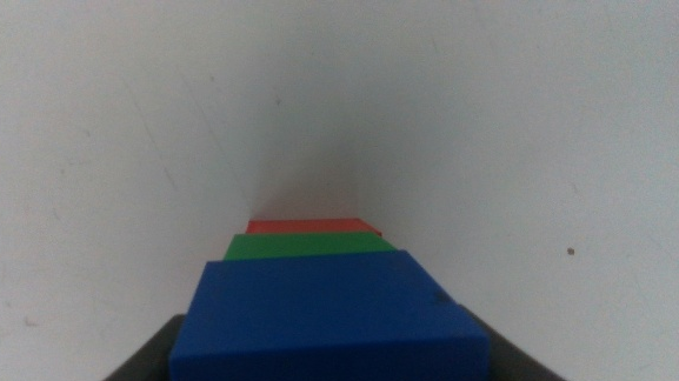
The straight-line distance between the gripper tips and the blue cube is 1.7 cm.
